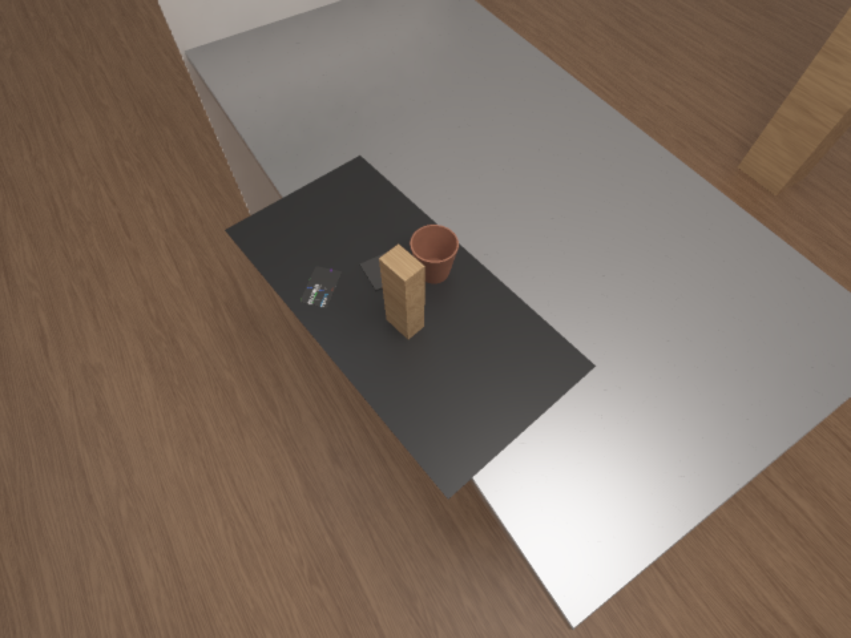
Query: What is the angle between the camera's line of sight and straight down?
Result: 31°.
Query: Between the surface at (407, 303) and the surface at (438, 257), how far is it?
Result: 21.6 cm.
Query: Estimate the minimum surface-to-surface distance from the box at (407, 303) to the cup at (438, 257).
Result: 5.8 cm.
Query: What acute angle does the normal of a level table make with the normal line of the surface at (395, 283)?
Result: 89°.
